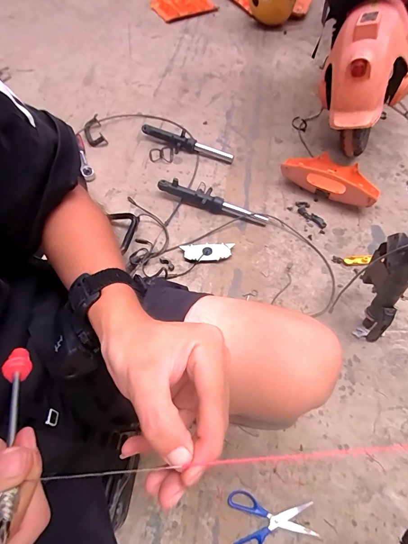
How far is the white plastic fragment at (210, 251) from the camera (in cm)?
90.1
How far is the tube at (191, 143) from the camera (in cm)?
115.3
